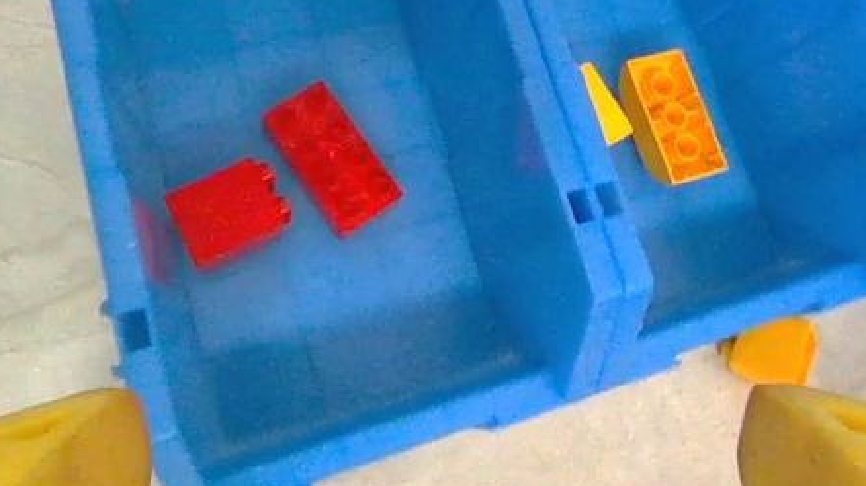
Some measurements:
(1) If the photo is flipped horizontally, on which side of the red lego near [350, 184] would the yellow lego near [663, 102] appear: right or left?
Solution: left
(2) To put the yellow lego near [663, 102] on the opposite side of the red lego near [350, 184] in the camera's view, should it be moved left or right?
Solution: left
